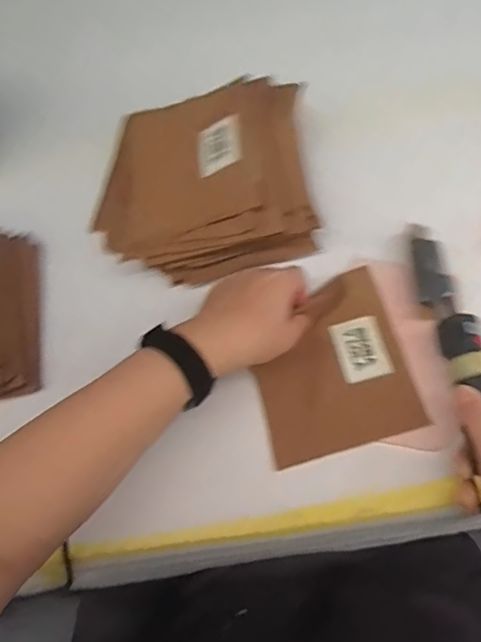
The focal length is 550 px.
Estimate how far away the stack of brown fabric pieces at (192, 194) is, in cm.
55.8
